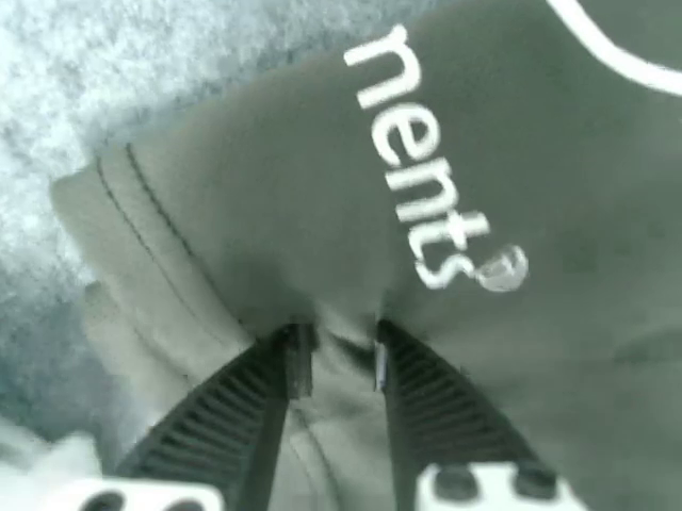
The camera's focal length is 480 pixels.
estimated 3D distance, the spot at (62, 443) to the olive shirt at (321, 192)	11.0 centimeters
direct distance the spot at (197, 150)–the spot at (499, 428)	8.1 centimeters
distance from the spot at (442, 396) to the spot at (449, 430)	0.9 centimeters
measured distance the spot at (201, 103) to the spot at (553, 153)	7.6 centimeters
